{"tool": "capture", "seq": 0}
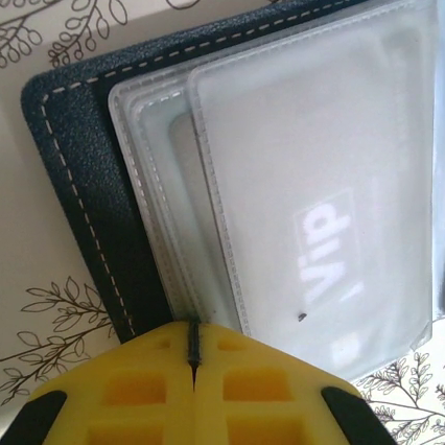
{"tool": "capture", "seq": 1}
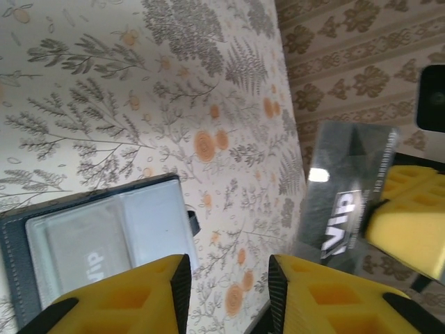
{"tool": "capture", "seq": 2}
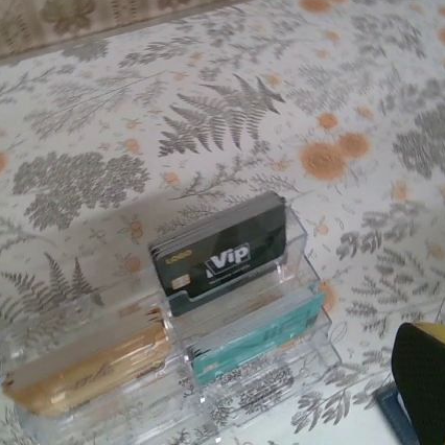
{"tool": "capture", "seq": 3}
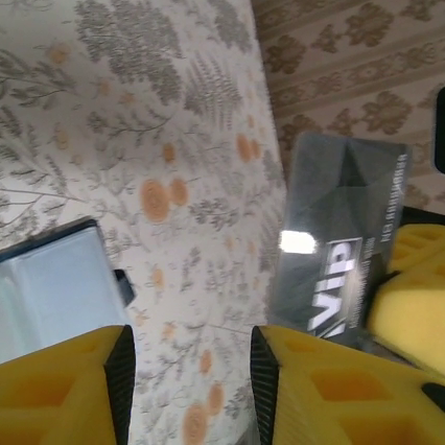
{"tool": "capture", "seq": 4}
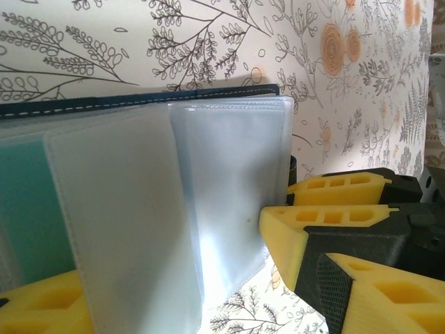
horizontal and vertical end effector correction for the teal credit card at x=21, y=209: 0.061 m to the left; 0.027 m up
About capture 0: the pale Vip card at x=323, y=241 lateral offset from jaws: 0.029 m to the right
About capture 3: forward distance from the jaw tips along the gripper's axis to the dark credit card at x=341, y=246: 0.025 m
